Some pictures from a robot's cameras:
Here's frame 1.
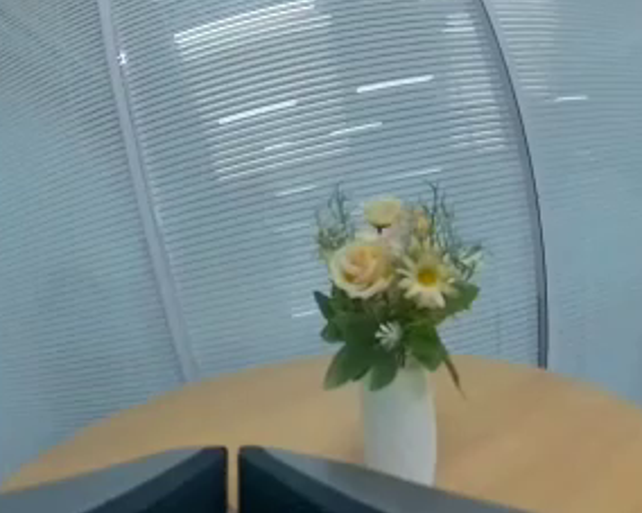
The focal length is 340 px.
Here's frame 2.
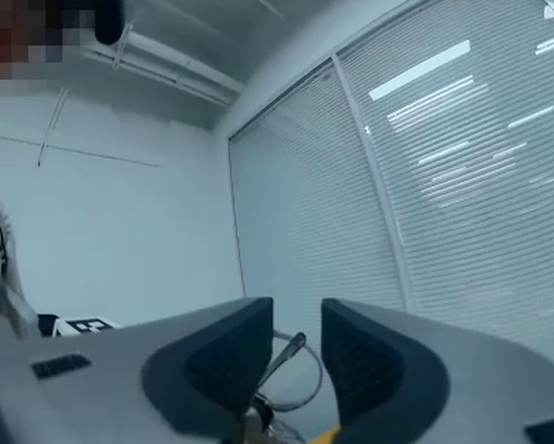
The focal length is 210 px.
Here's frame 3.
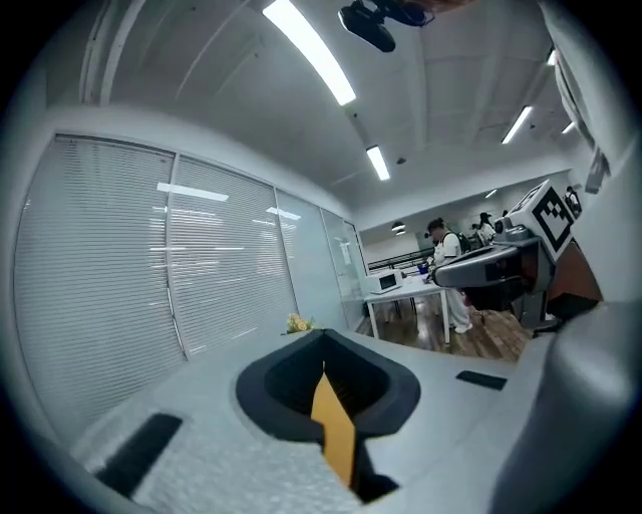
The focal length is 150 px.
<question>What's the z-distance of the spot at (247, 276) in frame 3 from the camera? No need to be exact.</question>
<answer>1181 mm</answer>
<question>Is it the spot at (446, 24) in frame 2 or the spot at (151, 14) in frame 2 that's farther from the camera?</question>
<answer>the spot at (151, 14) in frame 2</answer>
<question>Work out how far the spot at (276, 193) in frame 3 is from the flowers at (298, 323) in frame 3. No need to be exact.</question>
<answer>1562 mm</answer>
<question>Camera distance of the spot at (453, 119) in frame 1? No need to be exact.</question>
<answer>913 mm</answer>
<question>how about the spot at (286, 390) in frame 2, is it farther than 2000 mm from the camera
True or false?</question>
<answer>false</answer>
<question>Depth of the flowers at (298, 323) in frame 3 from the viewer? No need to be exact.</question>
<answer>666 mm</answer>
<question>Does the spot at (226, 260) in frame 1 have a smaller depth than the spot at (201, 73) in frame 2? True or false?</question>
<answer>true</answer>
